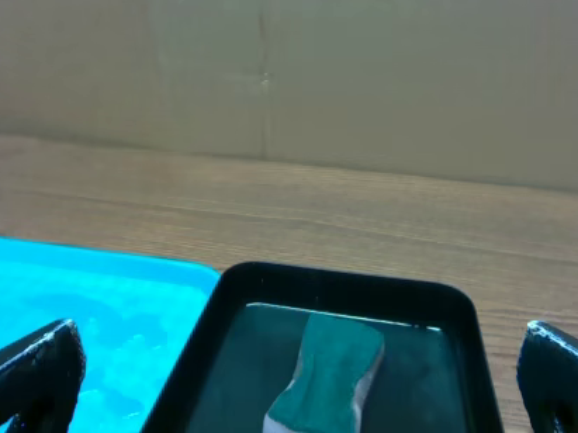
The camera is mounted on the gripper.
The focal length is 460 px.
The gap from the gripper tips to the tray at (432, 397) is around 24 cm.
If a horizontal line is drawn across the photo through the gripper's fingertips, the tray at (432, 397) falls below it.
